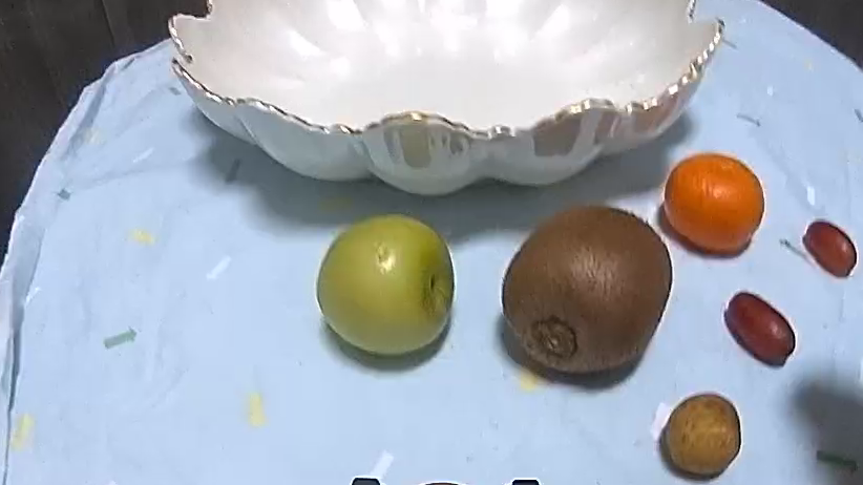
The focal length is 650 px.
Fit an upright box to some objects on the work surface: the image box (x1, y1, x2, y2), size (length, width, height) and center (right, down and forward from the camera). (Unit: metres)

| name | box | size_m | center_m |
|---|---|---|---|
| brown kiwi | [502, 206, 672, 374] | [0.050, 0.047, 0.044] | [0.052, 0.020, 0.212] |

